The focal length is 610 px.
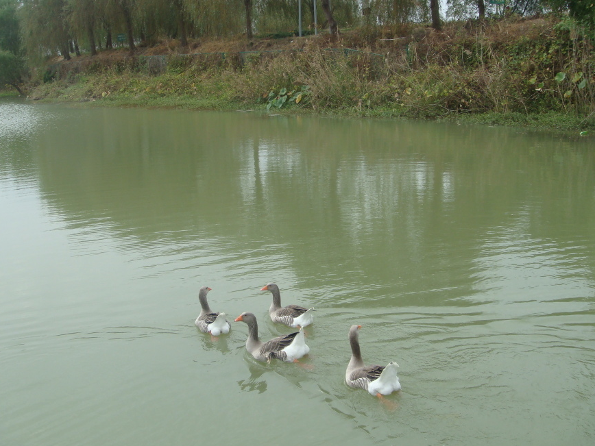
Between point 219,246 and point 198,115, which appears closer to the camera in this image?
point 219,246

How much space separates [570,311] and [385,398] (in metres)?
2.53

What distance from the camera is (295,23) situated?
38.4 metres

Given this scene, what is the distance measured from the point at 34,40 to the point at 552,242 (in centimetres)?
4298

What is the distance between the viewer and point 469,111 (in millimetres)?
20662

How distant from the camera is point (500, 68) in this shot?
20086mm

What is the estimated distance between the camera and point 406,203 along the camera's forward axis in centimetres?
1055

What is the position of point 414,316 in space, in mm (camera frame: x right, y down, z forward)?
(1204, 961, 6291)

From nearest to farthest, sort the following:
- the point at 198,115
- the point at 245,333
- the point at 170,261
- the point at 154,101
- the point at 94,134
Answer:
the point at 245,333
the point at 170,261
the point at 94,134
the point at 198,115
the point at 154,101

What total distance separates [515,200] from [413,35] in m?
18.4

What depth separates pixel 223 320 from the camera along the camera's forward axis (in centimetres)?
607

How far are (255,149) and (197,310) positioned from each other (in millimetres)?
10532

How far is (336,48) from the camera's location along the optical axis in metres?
28.4

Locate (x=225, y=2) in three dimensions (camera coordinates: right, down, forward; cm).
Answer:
(-386, -1176, 3236)

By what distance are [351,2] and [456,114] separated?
15.6 metres

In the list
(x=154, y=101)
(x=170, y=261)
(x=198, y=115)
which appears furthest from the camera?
(x=154, y=101)

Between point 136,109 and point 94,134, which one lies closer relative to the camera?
point 94,134

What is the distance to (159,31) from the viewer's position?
4563cm

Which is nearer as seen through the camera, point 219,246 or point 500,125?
point 219,246

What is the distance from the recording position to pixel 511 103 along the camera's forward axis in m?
19.7

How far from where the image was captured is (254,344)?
5.89 meters

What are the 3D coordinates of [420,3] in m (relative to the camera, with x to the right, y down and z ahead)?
(5.29, -9.44, 26.30)

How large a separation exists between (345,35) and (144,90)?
12.7 m
